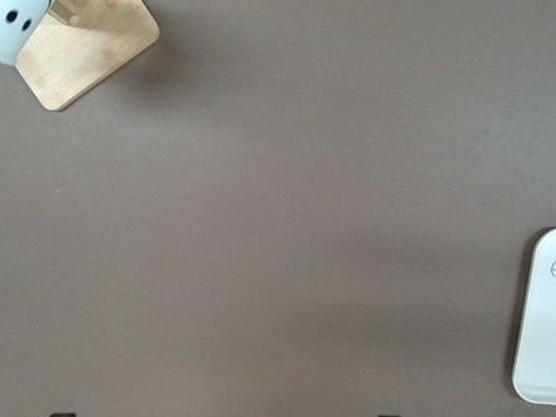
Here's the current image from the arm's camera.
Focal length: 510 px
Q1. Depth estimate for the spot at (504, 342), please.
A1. ~0.619 m.

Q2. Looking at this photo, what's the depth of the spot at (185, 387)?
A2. ~0.614 m.

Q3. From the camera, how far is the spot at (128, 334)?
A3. ~0.608 m.

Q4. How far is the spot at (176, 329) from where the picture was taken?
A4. ~0.609 m.

